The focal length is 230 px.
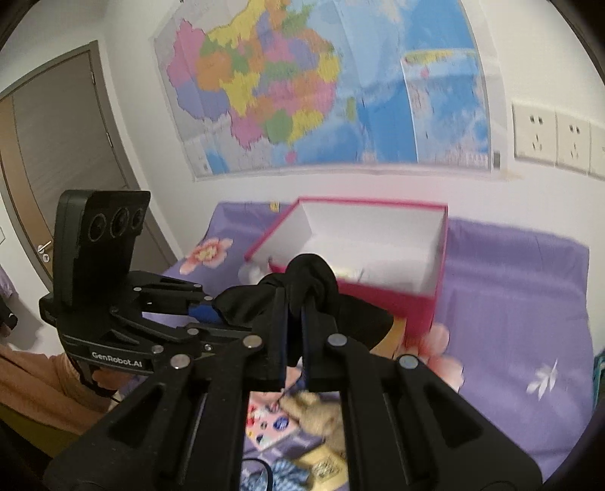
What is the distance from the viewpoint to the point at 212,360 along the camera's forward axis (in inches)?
2.74

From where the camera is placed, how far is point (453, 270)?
323mm

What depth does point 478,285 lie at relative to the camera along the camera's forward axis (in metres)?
0.28

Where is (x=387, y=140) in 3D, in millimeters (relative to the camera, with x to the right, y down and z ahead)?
(161, -166, 354)

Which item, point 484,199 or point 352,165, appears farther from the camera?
point 352,165

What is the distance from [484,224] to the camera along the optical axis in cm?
30.5

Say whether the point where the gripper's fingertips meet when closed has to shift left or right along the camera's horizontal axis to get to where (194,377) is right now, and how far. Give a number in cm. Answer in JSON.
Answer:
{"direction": "left", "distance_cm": 3.4}

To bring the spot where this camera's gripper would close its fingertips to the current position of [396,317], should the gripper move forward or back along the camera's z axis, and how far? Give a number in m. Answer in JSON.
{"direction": "forward", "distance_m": 0.111}

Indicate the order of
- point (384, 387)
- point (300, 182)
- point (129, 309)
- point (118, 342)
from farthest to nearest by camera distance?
point (300, 182), point (129, 309), point (118, 342), point (384, 387)

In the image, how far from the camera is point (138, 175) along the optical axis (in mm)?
1244

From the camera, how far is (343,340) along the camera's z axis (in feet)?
0.26

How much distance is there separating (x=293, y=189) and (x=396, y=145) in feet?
0.92

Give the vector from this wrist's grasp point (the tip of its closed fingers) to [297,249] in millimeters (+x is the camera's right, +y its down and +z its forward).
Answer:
(7, -11, 346)

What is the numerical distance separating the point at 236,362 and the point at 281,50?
19.68 inches

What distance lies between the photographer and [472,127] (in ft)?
0.81

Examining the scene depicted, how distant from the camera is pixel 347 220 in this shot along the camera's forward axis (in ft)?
1.42

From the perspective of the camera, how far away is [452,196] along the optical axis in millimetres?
331

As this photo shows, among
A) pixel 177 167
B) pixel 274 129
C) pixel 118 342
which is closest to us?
pixel 118 342

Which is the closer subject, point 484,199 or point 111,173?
point 484,199

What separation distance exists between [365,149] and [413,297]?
11.22 inches

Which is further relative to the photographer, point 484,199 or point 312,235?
point 312,235

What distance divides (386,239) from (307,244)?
16.6 centimetres

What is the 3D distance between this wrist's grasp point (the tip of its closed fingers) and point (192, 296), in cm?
9.3

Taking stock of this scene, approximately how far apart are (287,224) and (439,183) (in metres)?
0.29

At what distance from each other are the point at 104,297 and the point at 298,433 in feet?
0.78

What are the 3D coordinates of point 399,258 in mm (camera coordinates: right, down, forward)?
(184, 37, 374)

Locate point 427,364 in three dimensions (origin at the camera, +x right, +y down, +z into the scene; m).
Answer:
(0.162, 0.155, 0.217)
